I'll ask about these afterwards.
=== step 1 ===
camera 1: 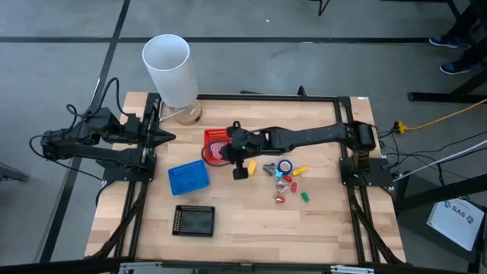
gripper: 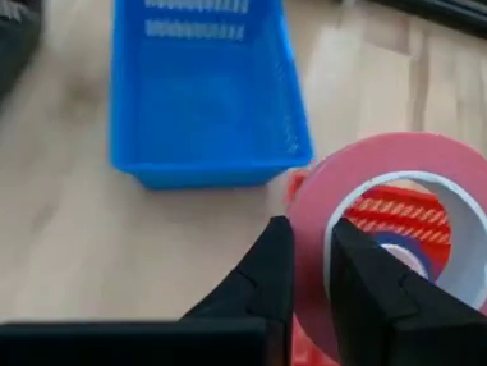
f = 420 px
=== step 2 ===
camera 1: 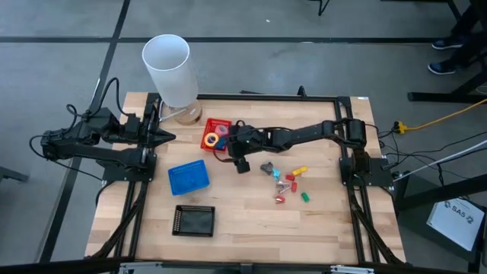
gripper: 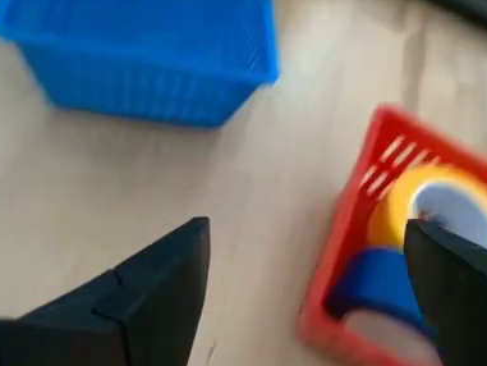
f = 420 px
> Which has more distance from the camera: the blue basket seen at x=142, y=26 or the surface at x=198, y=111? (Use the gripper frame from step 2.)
That would be the blue basket seen at x=142, y=26.
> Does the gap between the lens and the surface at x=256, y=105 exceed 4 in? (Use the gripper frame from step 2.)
Yes
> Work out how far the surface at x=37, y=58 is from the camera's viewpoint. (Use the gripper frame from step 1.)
Somewhere near 11.8 in.
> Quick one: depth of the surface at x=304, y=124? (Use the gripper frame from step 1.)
Close to 9.7 in.
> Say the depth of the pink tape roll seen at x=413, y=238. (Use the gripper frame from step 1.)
It's roughly 10.8 in from the lens.
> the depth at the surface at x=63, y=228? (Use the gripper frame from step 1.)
10.0 in or so.
